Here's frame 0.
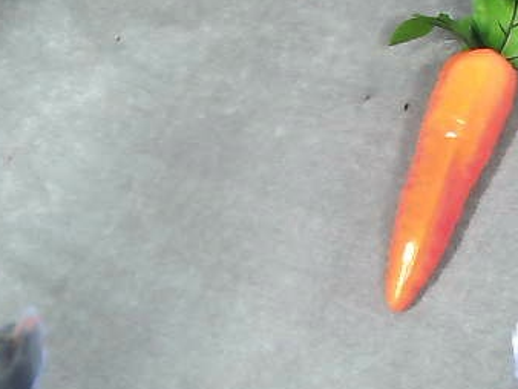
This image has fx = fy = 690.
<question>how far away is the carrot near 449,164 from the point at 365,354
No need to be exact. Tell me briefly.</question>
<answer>103 millimeters or so.</answer>
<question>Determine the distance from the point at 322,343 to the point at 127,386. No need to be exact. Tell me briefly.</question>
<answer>Just about 106 millimeters.</answer>
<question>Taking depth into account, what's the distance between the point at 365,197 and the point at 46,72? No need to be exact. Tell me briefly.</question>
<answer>approx 255 millimeters</answer>
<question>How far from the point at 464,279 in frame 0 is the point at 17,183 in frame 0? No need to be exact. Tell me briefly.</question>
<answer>~286 millimeters</answer>
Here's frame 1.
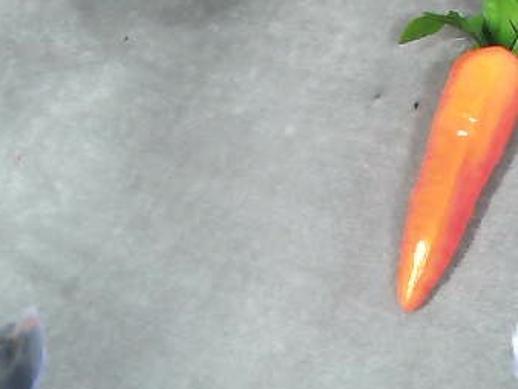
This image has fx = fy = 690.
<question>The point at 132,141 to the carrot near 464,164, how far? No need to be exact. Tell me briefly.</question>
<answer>~211 millimeters</answer>
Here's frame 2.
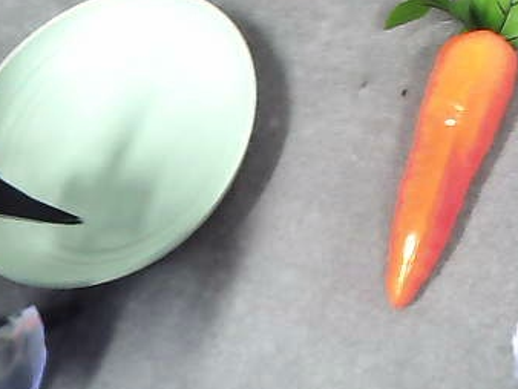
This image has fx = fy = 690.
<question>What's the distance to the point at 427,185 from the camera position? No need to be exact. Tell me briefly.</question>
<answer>Depth: 327 millimeters.</answer>
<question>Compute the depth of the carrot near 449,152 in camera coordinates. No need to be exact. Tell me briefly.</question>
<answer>Depth: 327 millimeters.</answer>
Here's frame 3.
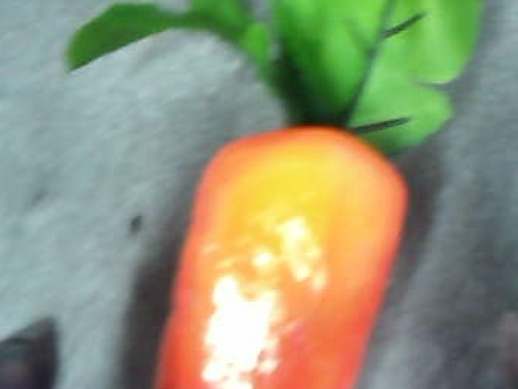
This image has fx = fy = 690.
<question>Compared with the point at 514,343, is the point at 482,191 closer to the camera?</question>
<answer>no</answer>
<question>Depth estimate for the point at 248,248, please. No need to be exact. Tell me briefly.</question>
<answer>Close to 122 millimeters.</answer>
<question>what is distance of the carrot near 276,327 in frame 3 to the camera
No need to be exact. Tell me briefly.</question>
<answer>Close to 119 millimeters.</answer>
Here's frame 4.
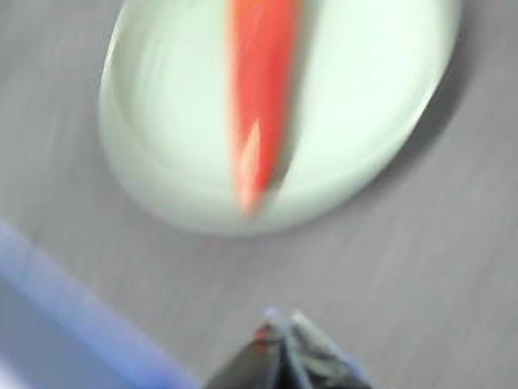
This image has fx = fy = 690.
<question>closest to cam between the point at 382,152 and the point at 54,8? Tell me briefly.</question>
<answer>The point at 382,152 is nearer the lens.</answer>
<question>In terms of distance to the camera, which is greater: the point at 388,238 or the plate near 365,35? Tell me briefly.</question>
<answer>It's the plate near 365,35.</answer>
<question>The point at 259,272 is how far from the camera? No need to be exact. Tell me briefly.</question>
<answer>It's about 361 millimeters away.</answer>
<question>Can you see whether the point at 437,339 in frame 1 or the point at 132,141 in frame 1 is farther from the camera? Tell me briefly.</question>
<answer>I'd go with the point at 132,141 in frame 1.</answer>
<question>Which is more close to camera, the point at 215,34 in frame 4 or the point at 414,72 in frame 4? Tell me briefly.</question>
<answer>The point at 414,72 in frame 4.</answer>
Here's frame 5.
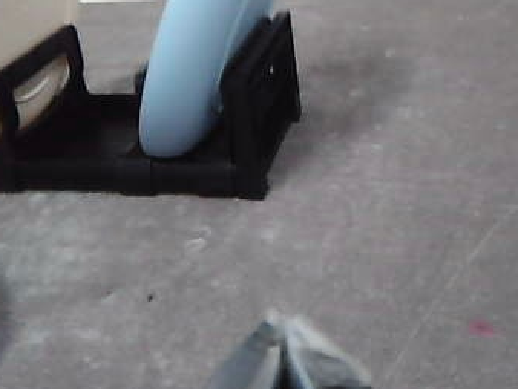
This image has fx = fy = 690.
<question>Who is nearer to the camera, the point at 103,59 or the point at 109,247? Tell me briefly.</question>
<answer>Going with the point at 109,247.</answer>
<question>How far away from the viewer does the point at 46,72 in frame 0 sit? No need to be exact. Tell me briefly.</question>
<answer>494 millimeters or so.</answer>
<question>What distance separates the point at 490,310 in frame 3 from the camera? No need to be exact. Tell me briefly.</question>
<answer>I'd estimate 151 millimeters.</answer>
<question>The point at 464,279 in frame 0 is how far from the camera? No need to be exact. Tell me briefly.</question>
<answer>Depth: 337 millimeters.</answer>
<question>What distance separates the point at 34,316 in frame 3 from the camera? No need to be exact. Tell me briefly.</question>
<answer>I'd say 165 millimeters.</answer>
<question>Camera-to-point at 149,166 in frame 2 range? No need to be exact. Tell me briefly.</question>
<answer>Roughly 416 millimeters.</answer>
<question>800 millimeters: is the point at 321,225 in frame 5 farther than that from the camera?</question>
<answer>no</answer>
